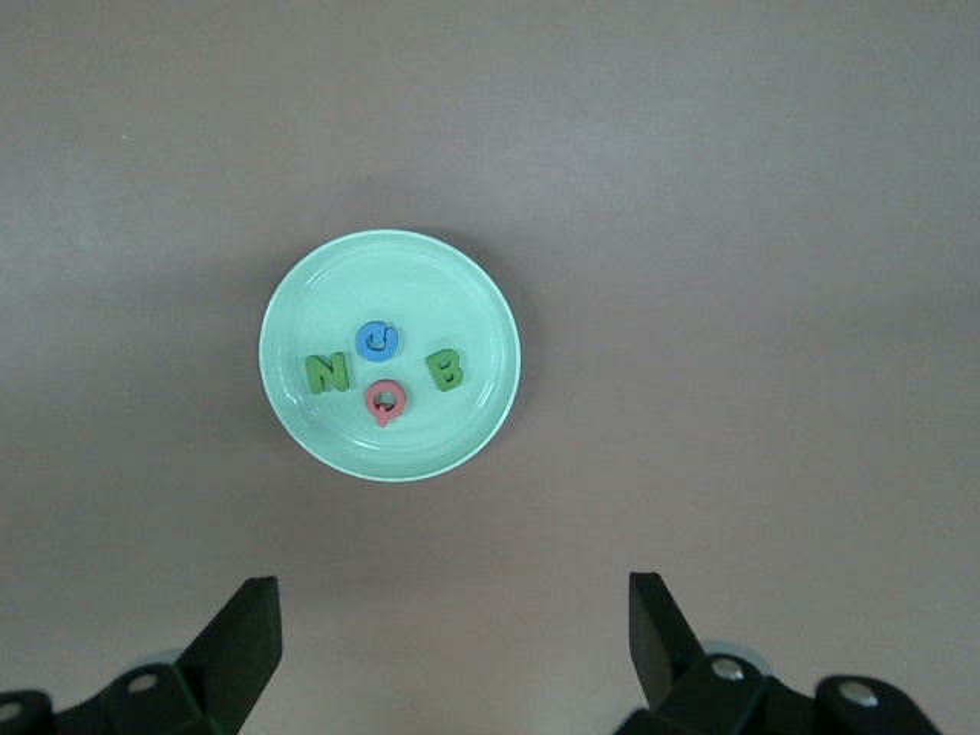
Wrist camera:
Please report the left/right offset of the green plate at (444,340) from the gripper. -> 25 mm left
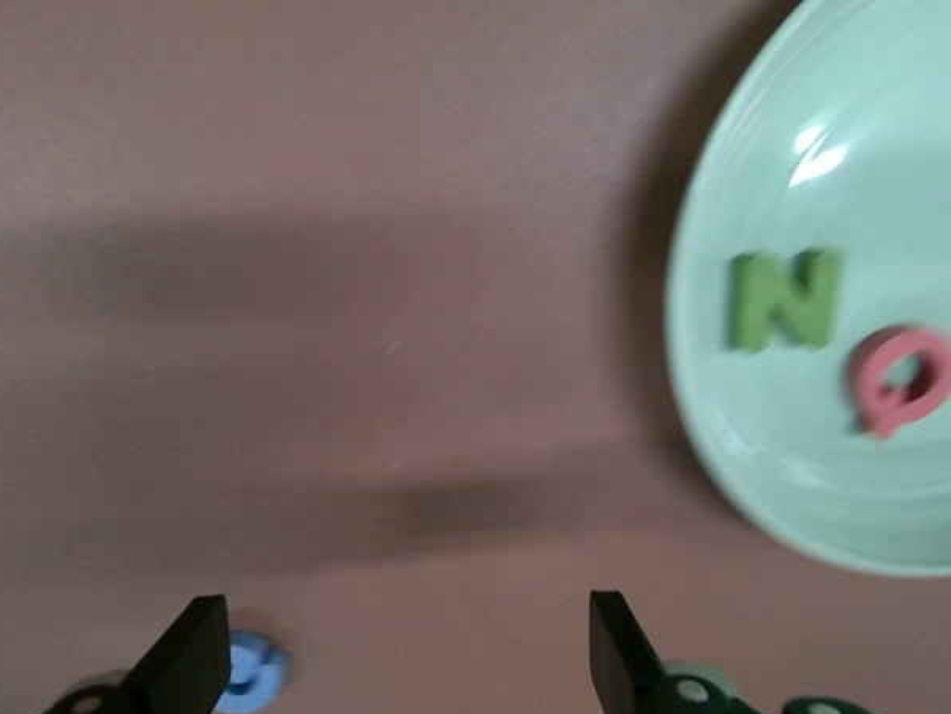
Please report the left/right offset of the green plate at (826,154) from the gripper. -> 125 mm right
